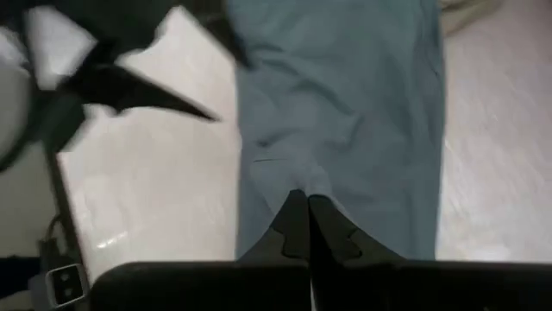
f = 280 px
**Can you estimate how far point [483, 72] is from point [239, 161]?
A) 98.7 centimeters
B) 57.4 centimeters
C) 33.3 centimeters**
C

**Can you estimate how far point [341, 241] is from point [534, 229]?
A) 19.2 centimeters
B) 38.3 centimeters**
B

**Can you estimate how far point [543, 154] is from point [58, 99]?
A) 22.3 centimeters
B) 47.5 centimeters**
B

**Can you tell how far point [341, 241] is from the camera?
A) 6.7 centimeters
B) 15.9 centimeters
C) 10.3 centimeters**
A

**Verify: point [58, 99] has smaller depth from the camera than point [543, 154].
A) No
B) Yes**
B

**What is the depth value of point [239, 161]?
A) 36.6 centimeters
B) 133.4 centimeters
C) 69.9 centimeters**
A

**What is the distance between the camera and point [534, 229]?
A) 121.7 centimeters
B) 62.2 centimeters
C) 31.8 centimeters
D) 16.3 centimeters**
C

